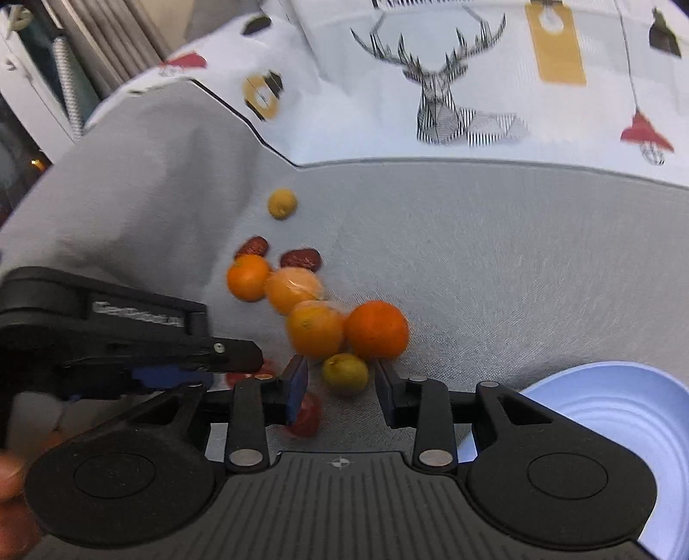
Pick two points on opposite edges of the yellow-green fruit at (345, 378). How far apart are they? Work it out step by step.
Actual size ≈ 2.6 cm
Edge pixels: (345, 353), (345, 396)
Size in pixels = 396 − 353 = 43 px
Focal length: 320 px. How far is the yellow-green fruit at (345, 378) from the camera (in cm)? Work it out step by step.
Depth = focal length × actual size ÷ size in pixels = 320 × 2.6 ÷ 43 = 19.3 cm
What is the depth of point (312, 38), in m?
0.337
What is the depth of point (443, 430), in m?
0.068
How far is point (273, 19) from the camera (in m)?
0.336
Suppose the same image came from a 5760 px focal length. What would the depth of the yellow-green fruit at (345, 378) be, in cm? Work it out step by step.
Depth = focal length × actual size ÷ size in pixels = 5760 × 2.6 ÷ 43 = 348.3 cm
